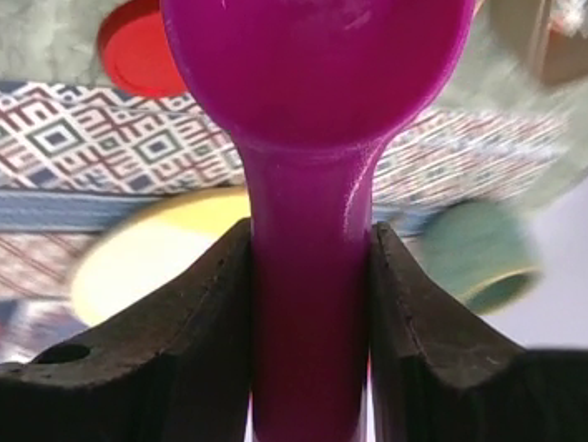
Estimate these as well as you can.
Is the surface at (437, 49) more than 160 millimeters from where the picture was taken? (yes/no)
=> No.
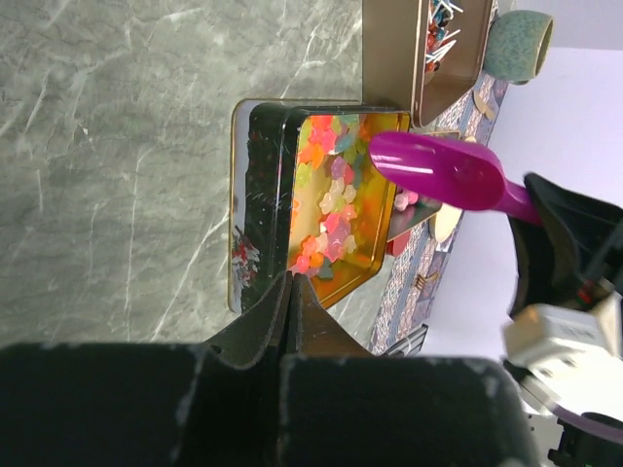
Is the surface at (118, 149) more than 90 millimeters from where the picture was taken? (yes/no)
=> Yes.
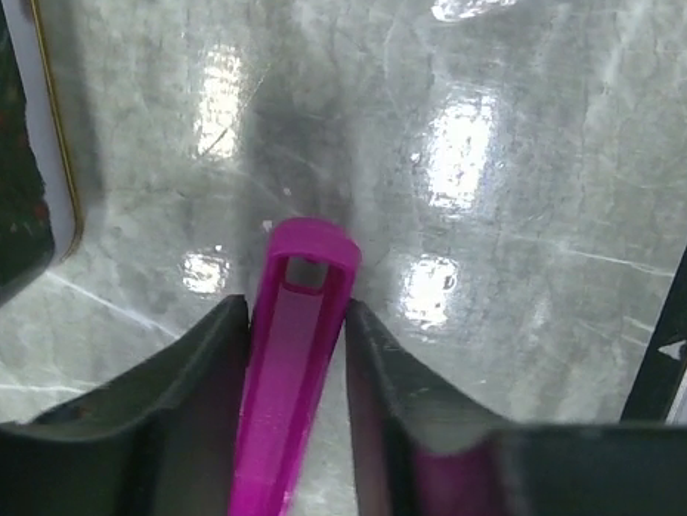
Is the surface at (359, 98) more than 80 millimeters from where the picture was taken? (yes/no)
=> Yes.
